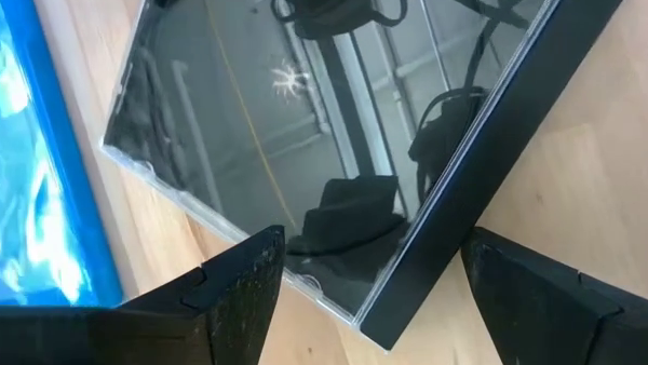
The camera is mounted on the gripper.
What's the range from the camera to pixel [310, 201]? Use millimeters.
121 millimetres.
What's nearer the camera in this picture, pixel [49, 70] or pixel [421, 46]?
Pixel [421, 46].
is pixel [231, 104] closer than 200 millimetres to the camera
Yes.
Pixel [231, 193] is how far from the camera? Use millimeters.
133 millimetres.
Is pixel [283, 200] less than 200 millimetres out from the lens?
Yes.
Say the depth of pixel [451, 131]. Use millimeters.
101 millimetres.
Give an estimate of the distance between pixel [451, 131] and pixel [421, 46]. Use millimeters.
26 millimetres.
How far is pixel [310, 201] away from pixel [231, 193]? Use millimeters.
33 millimetres.
